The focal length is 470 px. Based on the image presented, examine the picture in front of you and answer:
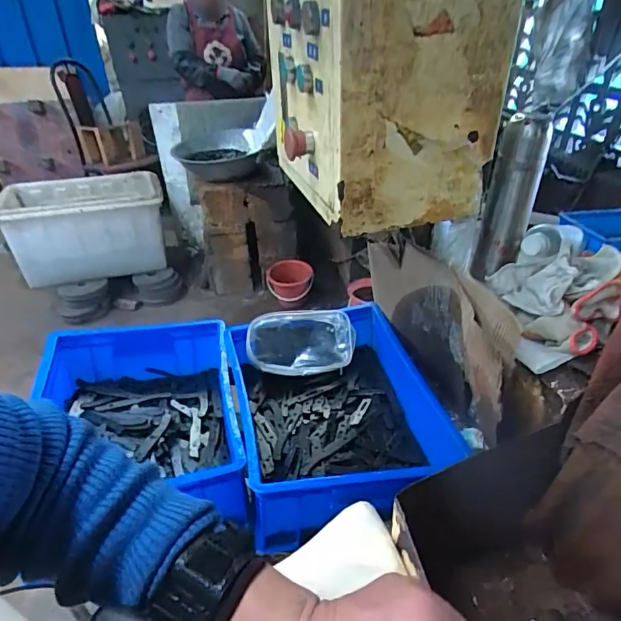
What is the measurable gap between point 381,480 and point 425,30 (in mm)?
507

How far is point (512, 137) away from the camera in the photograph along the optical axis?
645 mm

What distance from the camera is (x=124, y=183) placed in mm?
2462

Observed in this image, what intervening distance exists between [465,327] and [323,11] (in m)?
0.39

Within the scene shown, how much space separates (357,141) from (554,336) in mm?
338

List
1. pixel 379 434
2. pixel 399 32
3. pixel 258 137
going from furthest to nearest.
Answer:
1. pixel 258 137
2. pixel 379 434
3. pixel 399 32

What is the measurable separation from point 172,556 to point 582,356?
49.6cm

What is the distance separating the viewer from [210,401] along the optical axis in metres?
0.86

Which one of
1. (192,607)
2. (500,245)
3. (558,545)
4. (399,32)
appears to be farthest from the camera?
(500,245)

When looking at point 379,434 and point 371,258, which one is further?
point 371,258

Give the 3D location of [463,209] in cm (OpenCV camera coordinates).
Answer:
(19.8, -12.9, 60.3)

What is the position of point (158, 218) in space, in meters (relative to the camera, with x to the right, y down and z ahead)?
(-0.732, -0.439, 2.360)

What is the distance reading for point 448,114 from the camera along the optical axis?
0.53m

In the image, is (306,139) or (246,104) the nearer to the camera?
(306,139)

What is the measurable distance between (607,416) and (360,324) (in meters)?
0.55

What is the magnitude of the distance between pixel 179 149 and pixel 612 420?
7.045 feet

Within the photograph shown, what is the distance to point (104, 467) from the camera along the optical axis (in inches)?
12.16

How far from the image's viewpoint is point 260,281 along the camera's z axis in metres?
2.35

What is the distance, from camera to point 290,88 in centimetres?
64.8

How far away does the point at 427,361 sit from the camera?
84.9 centimetres

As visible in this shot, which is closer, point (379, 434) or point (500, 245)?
point (500, 245)

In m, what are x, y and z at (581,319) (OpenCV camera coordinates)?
(0.338, 0.012, 0.563)

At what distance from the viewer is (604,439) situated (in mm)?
437
